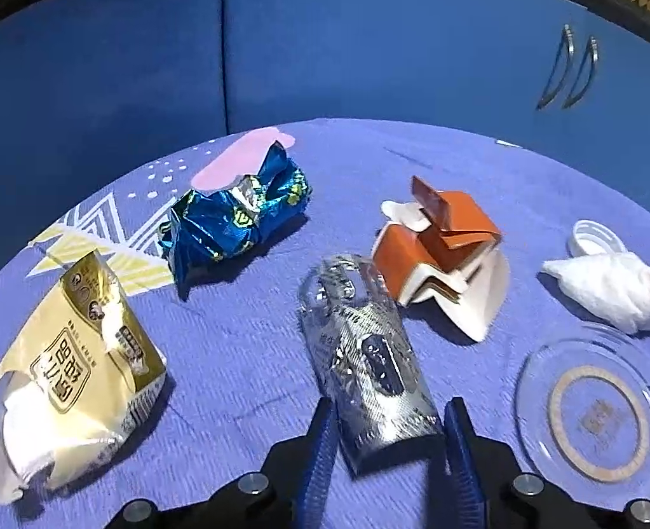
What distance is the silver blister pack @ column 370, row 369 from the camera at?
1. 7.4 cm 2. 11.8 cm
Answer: 2
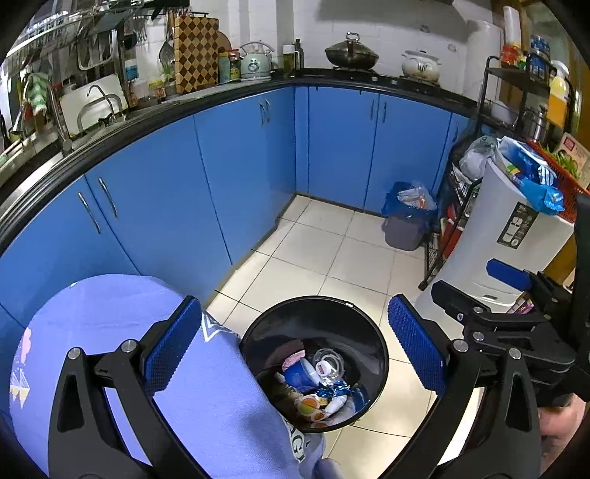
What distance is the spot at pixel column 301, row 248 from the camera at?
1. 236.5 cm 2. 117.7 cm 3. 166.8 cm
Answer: 2
